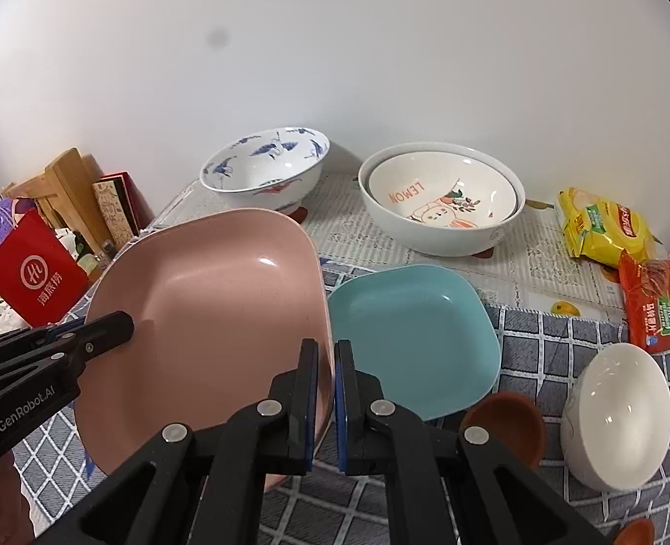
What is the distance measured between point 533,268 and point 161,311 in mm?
367

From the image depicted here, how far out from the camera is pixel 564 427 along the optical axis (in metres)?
0.158

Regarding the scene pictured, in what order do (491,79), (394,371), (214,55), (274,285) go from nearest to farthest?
(274,285) → (394,371) → (491,79) → (214,55)

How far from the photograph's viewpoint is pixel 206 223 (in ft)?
0.558

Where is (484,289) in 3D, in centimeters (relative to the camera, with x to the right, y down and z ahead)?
(15.1, 1.7, 28.0)

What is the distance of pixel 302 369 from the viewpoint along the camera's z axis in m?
0.095

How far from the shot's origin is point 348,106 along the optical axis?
39.5 centimetres

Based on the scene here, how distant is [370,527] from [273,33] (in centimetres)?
56.8

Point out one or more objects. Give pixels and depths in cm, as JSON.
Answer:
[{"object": "blue plate", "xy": [413, 336], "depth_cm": 26.4}, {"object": "pink plate", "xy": [221, 301], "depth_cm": 16.2}]

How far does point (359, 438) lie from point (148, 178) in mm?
777

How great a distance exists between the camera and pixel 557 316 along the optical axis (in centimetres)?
24.2

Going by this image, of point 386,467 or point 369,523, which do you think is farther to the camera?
point 369,523

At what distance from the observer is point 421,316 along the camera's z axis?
0.903 ft

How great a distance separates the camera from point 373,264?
0.333 metres

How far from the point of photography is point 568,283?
278 mm

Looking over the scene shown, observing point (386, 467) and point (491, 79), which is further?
point (491, 79)

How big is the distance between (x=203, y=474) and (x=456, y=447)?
0.215 ft

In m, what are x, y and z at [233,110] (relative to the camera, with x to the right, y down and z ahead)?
(-0.172, -0.279, 0.446)
